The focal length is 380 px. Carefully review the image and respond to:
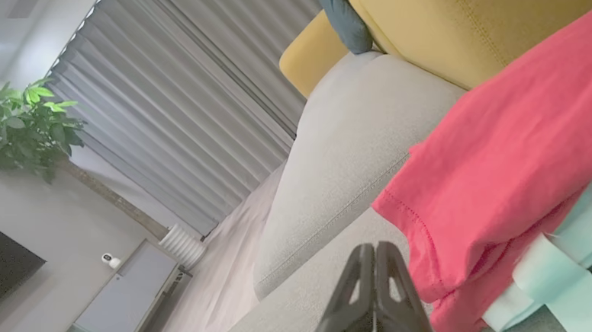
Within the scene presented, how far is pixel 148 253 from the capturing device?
3178 millimetres

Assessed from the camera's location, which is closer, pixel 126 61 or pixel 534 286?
pixel 534 286

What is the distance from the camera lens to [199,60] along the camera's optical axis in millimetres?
3877

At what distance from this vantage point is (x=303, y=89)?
117.77 inches

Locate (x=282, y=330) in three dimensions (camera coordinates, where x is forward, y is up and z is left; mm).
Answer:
(372, -166, 15)

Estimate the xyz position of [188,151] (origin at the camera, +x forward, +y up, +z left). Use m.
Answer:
(4.178, 0.131, 1.064)

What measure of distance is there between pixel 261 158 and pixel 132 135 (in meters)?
1.267

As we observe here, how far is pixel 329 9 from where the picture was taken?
6.138ft

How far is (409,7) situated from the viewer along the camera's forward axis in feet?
2.275

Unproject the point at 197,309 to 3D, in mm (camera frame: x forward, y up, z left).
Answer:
(2397, -899, 616)

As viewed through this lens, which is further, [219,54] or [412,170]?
[219,54]

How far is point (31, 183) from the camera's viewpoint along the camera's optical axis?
3.374 m

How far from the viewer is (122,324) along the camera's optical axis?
254.9cm

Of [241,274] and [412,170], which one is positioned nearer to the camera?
[412,170]

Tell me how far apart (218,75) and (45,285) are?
2224 millimetres

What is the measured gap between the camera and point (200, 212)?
172.72 inches

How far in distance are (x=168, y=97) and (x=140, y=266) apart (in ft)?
5.660

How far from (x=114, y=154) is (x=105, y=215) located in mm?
850

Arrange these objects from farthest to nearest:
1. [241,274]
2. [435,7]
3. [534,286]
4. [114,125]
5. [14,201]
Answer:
1. [114,125]
2. [14,201]
3. [241,274]
4. [435,7]
5. [534,286]

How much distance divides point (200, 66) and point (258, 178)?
1179 mm

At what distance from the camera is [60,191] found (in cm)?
350.6

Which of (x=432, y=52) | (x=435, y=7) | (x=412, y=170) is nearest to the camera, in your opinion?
(x=412, y=170)

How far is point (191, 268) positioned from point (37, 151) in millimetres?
1498
